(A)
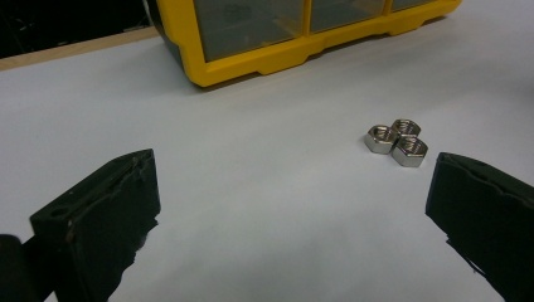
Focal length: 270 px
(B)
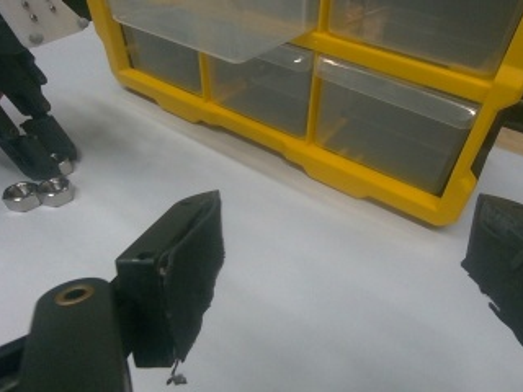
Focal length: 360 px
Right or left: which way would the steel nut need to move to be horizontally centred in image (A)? Left.
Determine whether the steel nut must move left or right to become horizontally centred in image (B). Right.
